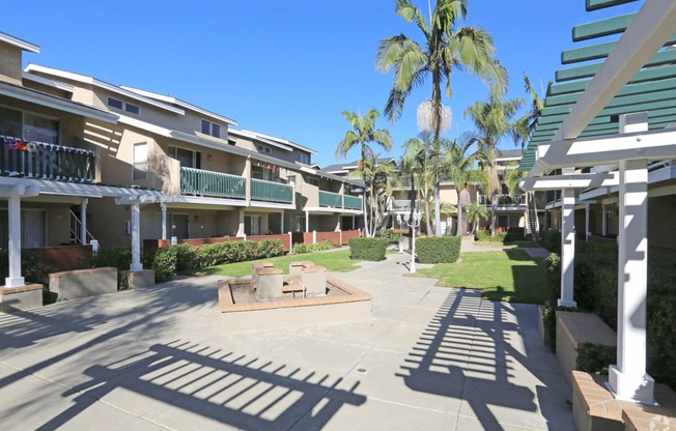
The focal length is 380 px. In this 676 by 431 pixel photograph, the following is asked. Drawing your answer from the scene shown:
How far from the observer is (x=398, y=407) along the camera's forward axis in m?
3.99

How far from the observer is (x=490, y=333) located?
671cm

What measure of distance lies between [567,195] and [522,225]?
39043 mm

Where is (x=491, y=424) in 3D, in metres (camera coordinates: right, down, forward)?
(1.48, 2.01, 3.64)

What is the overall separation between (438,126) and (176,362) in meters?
15.2

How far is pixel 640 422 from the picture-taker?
263 centimetres

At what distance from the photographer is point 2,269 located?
9.45 metres

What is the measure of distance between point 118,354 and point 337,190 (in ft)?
96.0

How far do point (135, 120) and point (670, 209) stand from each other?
2069cm

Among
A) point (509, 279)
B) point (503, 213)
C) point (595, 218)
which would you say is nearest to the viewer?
point (509, 279)

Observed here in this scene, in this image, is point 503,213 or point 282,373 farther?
point 503,213

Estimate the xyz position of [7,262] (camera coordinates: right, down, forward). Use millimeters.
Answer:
(-8282, 1183, 9500)

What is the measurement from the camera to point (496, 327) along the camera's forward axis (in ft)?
23.1

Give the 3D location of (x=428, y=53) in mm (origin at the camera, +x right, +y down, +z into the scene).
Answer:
(4038, -7222, 16859)

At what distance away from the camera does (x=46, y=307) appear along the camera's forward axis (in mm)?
8633

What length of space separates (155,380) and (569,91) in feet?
19.0

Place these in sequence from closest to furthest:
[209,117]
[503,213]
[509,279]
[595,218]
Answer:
[509,279] < [209,117] < [595,218] < [503,213]

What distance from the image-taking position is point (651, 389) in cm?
304

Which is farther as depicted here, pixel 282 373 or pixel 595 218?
pixel 595 218

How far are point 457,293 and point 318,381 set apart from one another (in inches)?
264

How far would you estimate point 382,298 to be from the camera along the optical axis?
31.9 ft

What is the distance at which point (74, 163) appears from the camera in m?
12.1

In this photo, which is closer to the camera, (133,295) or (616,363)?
(616,363)
